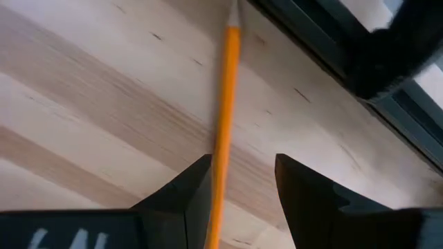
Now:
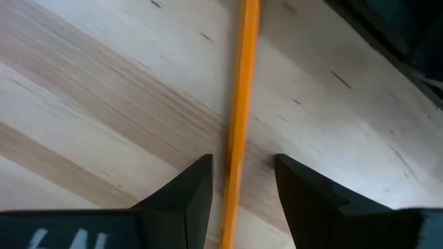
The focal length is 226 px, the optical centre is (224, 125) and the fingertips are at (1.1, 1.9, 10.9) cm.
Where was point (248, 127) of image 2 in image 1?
[231, 133]
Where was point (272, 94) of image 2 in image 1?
[249, 106]
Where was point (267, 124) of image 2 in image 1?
[245, 129]
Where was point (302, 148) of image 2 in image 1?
[274, 148]
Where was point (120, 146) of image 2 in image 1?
[119, 149]
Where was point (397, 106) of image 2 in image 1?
[345, 115]
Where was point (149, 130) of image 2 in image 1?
[146, 135]
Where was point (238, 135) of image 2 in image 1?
[224, 140]
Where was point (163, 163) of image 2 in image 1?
[159, 164]
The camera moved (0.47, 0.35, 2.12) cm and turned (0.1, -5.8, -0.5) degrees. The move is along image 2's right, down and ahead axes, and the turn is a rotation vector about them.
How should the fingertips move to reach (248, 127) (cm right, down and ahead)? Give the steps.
In image 1: (231, 133)
Lens distortion: small
Without the rotation = (231, 133) rotated by (-0.1, 5.8, 0.5) degrees = (254, 134)
Shift in y = 134 - 127 = 7 px, too small to triangulate
Estimated depth: about 10.4 cm
Right of the camera = (x - centre x) * depth / focal length = (248 - 224) * 10.4 / 226 = 1.1 cm
Down from the camera = (y - centre y) * depth / focal length = (127 - 125) * 10.4 / 226 = 0.1 cm
Offset = (right, down, depth) - fingertips = (1.1, 0.1, 10.4) - (1.1, 1.9, 10.9) = (0.0, -1.8, -0.5) cm
Is that point where the fingertips would close? no
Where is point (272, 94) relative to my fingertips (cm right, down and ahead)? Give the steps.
In image 1: (249, 106)
Lens distortion: small, but the point shifts too little to triangulate reliably
Estimated depth: about 9.9 cm
Right of the camera = (x - centre x) * depth / focal length = (272 - 224) * 9.9 / 226 = 2.1 cm
Down from the camera = (y - centre y) * depth / focal length = (94 - 125) * 9.9 / 226 = -1.4 cm
Offset = (right, down, depth) - fingertips = (2.1, -1.4, 9.9) - (1.1, 1.9, 10.9) = (1.0, -3.3, -1.0) cm
Is that point where the fingertips would close? no
